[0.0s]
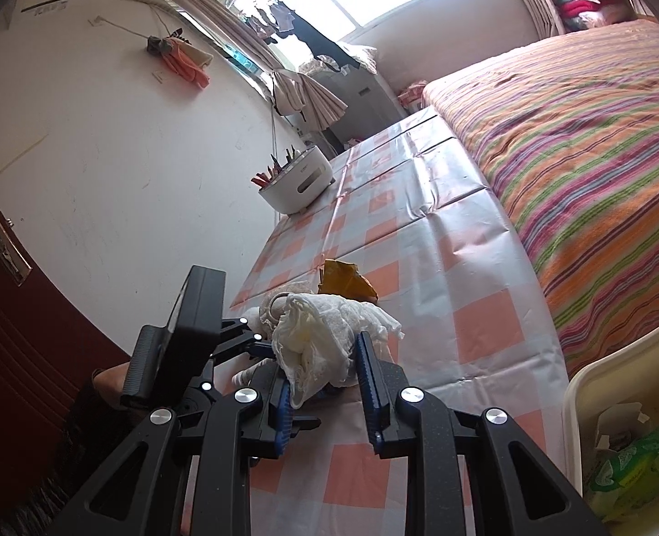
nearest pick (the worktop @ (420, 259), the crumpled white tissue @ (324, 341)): the crumpled white tissue
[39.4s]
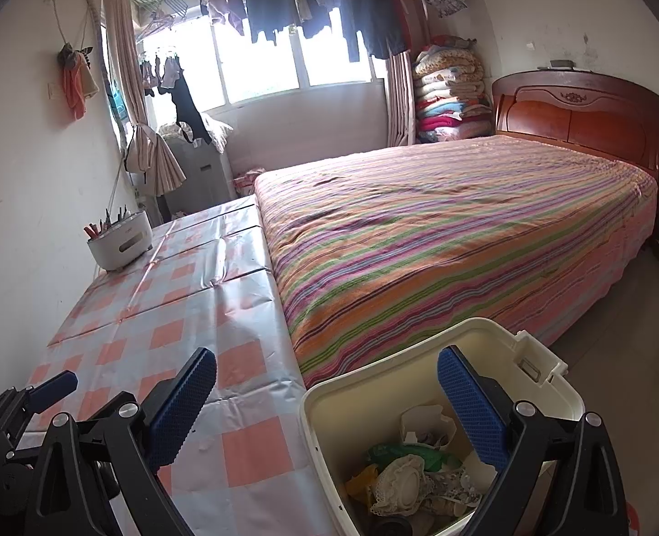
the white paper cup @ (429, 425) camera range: 28 centimetres
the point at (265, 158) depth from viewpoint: 252 centimetres
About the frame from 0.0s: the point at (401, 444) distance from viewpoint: 6 centimetres
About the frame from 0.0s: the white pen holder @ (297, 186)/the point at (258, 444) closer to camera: the point at (258, 444)
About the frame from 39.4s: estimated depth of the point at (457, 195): 60 centimetres
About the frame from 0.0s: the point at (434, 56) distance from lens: 179 centimetres
